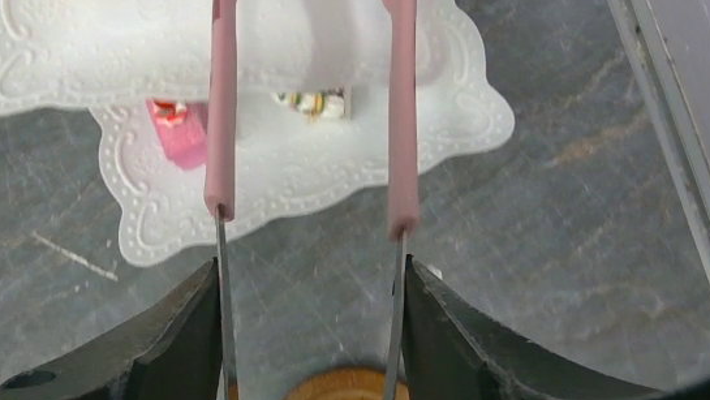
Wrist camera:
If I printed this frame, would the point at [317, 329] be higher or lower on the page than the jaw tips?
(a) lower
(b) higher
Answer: a
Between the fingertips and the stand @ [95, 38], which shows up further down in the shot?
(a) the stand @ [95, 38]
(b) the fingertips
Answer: b
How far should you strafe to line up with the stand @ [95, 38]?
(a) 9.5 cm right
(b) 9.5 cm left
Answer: b
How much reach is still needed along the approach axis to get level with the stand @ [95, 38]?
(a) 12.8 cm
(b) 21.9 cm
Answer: a
